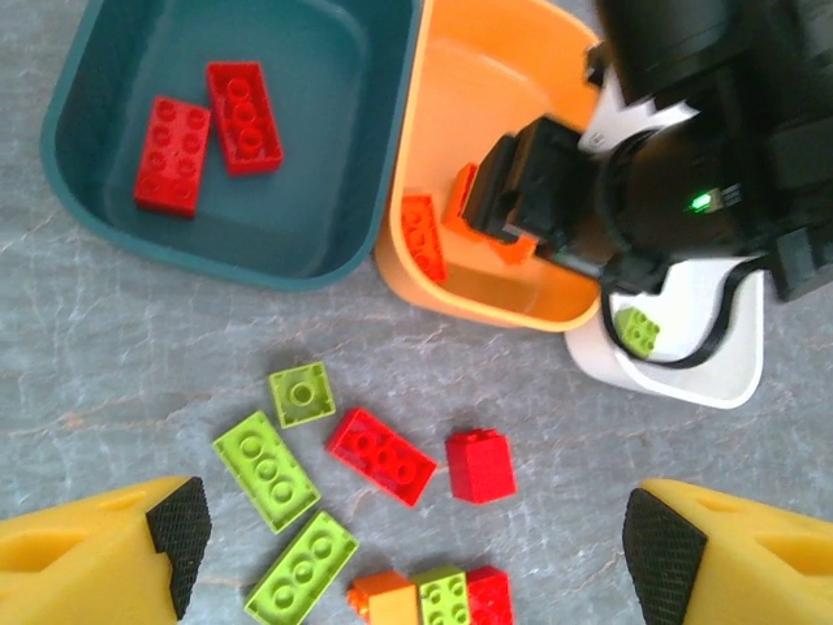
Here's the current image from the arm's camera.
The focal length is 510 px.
Comparing the lime brick @ (302, 393) with the teal container @ (293, 228), the object farther away from the gripper's fingertips is the teal container.
Relative to the lime brick @ (302, 393), the green brick @ (258, 458) is, in the camera's directions, 0.024 m left, 0.037 m down and 0.008 m back.
